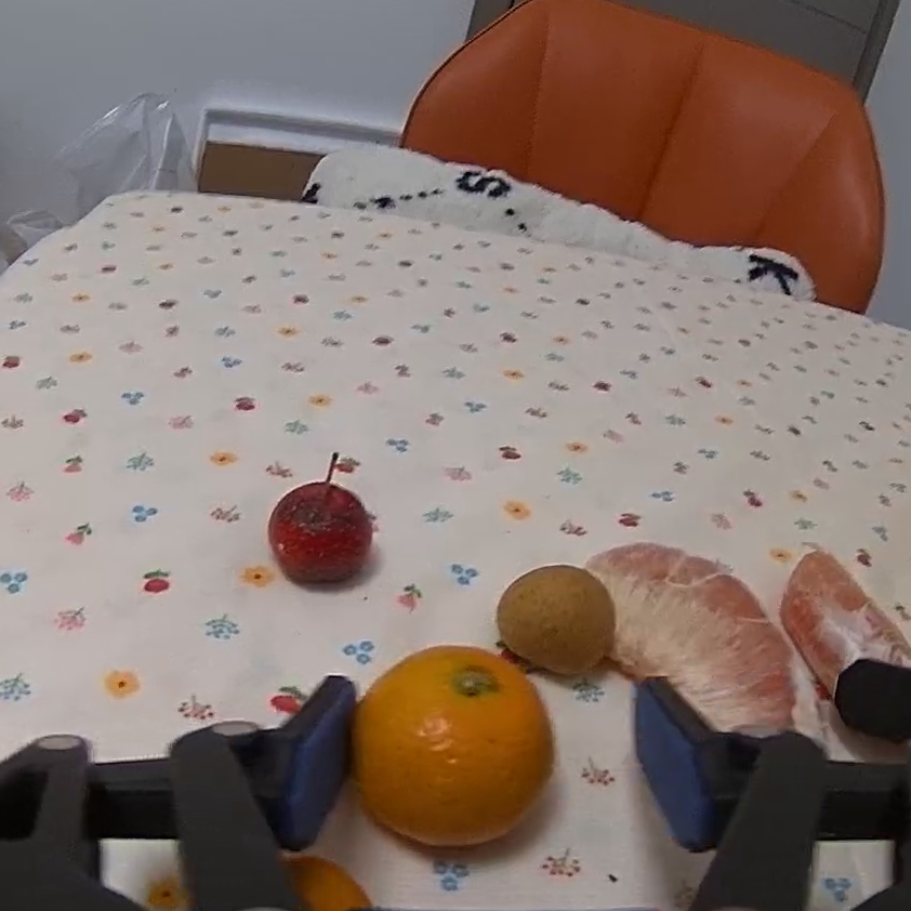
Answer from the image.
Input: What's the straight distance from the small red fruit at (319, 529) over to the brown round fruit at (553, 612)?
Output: 5.9 centimeters
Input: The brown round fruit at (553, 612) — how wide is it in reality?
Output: 2.8 centimeters
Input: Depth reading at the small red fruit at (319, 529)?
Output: 19.2 centimeters
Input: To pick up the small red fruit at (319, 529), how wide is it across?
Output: 2.5 centimeters
